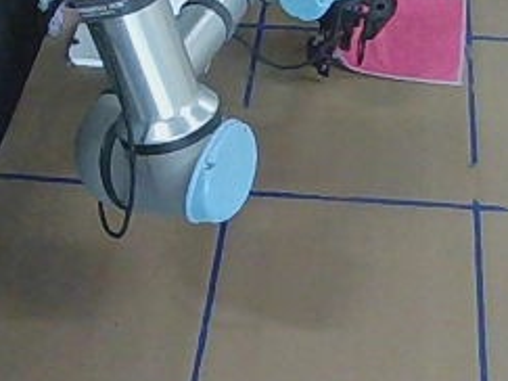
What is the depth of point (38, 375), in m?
1.068
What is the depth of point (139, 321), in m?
1.118
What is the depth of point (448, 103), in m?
1.362
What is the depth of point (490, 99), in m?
1.371
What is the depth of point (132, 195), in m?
0.856
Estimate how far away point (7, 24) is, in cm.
151.9
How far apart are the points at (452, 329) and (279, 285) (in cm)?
26.4
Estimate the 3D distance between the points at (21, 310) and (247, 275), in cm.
33.3
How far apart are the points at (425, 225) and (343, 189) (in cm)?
14.7
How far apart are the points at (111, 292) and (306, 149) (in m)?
0.396
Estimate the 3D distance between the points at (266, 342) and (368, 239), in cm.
23.2
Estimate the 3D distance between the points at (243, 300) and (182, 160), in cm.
37.0
